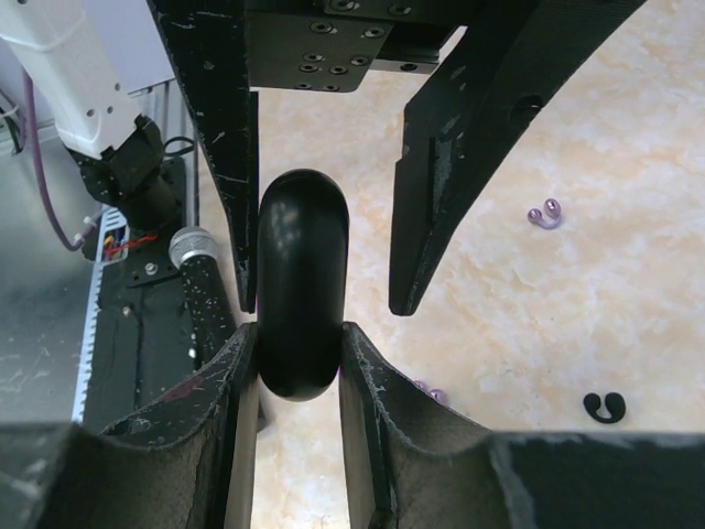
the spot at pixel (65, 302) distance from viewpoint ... 0.520 m
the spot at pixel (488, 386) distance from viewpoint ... 0.393 m
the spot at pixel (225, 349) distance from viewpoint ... 0.115 m
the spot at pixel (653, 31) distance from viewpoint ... 0.603 m
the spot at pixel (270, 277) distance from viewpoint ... 0.118 m
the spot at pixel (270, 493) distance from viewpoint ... 0.373 m
